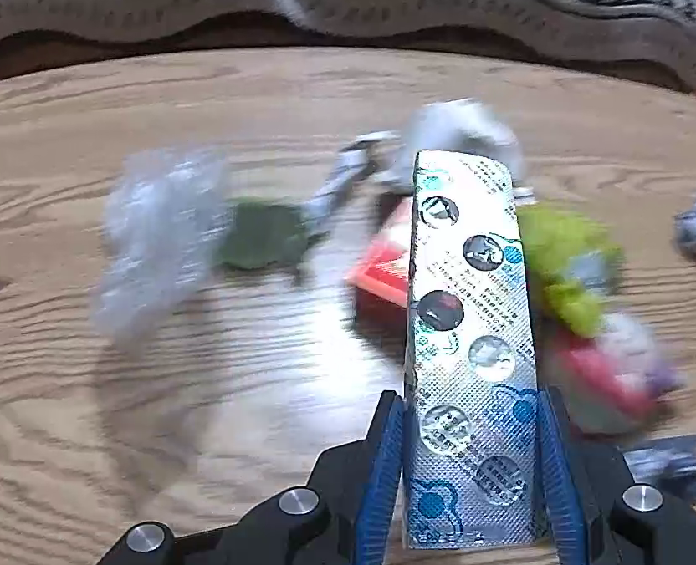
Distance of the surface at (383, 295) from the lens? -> The depth is 239 mm.
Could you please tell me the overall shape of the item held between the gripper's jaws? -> A long, flat rectangle
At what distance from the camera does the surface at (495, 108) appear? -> Depth: 415 mm.
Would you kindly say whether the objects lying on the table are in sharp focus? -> No, they look blurry
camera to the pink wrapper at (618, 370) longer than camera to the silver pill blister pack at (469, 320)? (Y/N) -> Y.
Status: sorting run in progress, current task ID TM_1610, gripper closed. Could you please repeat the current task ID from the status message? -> TM_1610
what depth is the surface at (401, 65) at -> 453 mm.
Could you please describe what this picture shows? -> A gripper with blue-lined jaws holds a silver blister pack with round pockets above a wooden table scattered with crumpled plastic, red and yellow-green items and other small litter.
